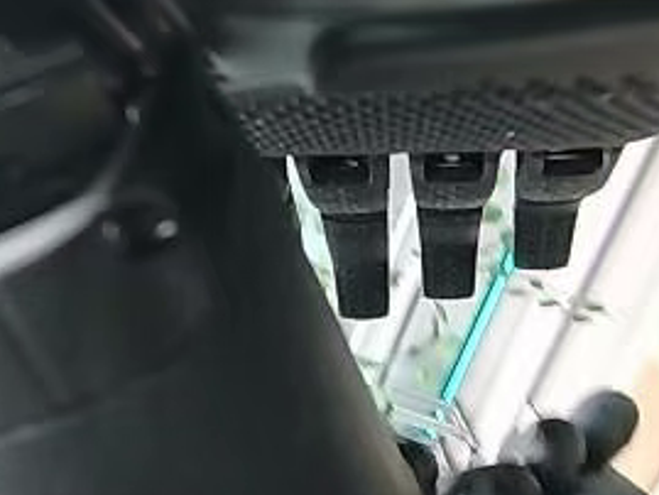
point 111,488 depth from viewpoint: 5.5 cm
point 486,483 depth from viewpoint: 18.3 cm
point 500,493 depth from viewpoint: 18.1 cm
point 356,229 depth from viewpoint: 16.6 cm
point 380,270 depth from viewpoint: 17.6 cm
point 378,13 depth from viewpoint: 5.2 cm
